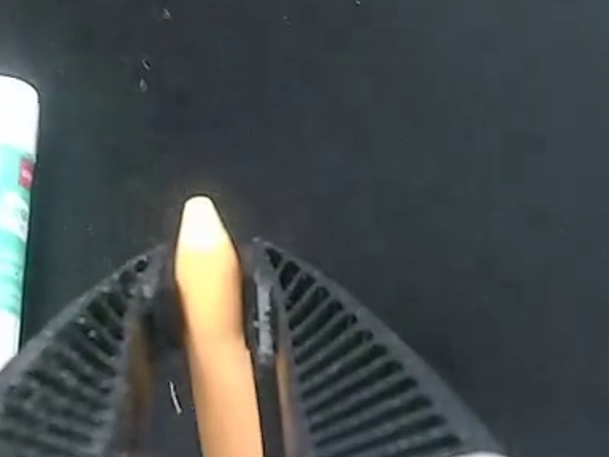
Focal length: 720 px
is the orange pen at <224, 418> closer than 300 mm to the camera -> yes
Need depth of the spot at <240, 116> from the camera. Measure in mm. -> 245 mm
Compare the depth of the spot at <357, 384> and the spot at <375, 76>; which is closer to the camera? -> the spot at <357, 384>
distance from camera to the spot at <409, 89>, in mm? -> 277 mm
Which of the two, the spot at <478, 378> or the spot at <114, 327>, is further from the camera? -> the spot at <478, 378>
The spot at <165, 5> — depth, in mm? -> 251 mm
